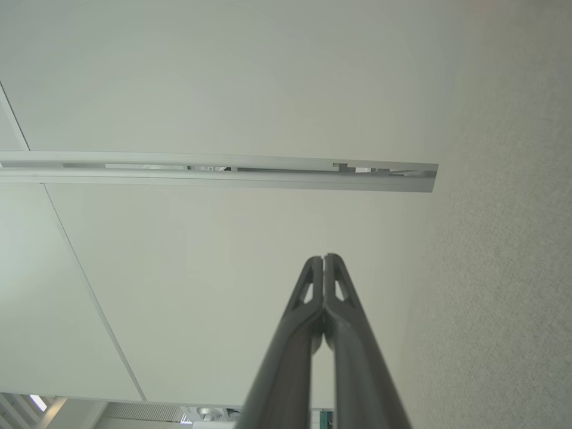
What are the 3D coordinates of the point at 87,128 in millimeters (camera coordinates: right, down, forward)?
(-422, -184, 662)

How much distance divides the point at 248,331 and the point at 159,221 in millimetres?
409

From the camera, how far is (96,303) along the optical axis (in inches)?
35.28

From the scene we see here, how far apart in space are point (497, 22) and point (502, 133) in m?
0.098

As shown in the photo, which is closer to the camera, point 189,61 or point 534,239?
point 534,239

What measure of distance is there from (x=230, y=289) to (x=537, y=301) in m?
0.738

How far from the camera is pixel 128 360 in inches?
39.62

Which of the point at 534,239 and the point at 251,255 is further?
the point at 251,255

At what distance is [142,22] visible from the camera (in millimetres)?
543

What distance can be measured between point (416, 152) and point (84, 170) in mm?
734

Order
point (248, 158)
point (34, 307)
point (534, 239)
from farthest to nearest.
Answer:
1. point (34, 307)
2. point (248, 158)
3. point (534, 239)

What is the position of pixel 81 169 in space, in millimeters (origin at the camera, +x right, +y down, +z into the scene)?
(-458, -101, 701)

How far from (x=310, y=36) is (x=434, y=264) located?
442mm

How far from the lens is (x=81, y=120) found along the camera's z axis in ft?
2.149

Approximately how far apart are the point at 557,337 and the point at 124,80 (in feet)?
2.396

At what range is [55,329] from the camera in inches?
38.10

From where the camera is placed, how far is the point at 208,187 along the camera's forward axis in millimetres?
677

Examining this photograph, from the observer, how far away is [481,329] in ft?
0.726

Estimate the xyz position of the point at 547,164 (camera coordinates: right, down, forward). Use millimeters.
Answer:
(154, -30, 153)

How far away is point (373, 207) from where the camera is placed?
25.80 inches

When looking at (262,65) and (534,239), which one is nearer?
(534,239)

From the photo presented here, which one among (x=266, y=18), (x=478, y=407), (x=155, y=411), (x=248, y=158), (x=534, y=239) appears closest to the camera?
(x=534, y=239)

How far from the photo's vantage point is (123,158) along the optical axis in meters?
0.682
